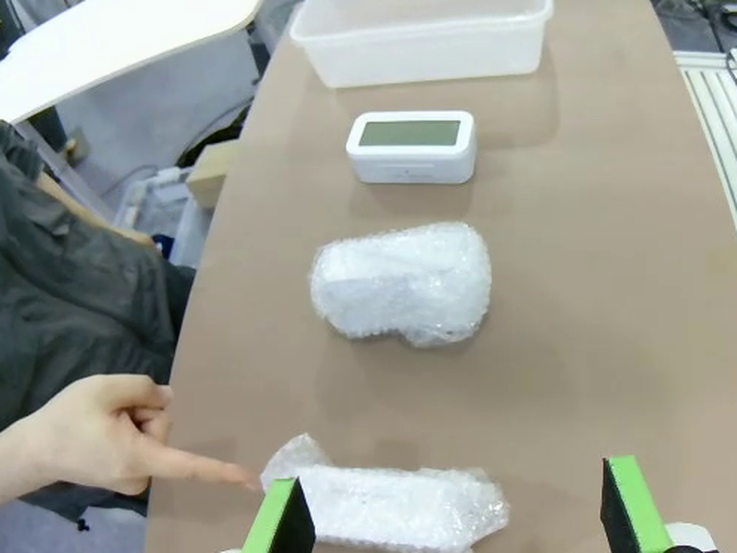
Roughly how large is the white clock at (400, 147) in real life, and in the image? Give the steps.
Physical size ≈ 14.0 cm
Edge pixels: (346, 147), (476, 147)
Size in the image = 476 − 346 = 130 px
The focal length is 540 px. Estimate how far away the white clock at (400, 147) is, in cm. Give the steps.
Distance from the camera = focal length × physical size ÷ size in the image = 540 × 14.0 ÷ 130 = 58.2 cm
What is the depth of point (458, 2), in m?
0.709
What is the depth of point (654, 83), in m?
0.615
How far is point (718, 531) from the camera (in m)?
0.390
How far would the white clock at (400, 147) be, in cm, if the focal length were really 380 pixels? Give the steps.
Distance from the camera = focal length × physical size ÷ size in the image = 380 × 14.0 ÷ 130 = 40.9 cm
